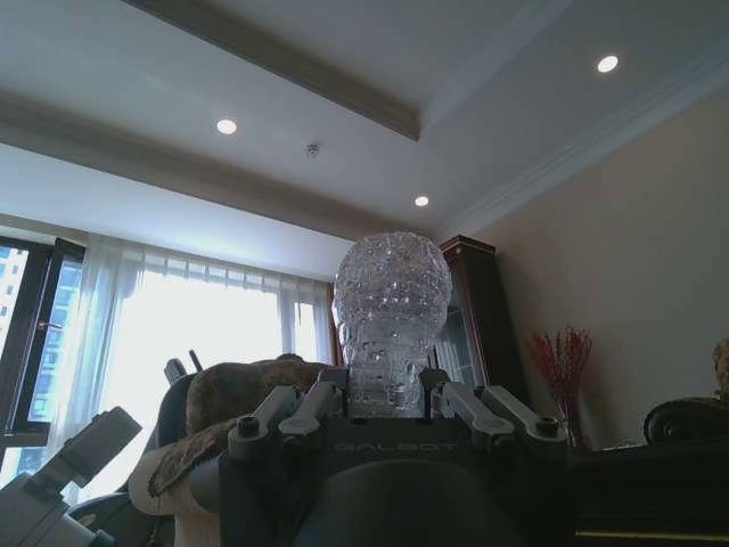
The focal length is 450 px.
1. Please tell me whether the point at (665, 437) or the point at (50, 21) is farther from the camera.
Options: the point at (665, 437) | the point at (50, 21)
the point at (50, 21)
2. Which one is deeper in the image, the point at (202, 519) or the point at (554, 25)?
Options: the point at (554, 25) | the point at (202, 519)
the point at (554, 25)
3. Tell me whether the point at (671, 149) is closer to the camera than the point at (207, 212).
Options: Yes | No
Yes
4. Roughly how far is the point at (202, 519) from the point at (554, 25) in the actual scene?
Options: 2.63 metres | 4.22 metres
2.63 metres
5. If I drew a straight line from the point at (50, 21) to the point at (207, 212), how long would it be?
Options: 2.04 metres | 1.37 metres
1.37 metres
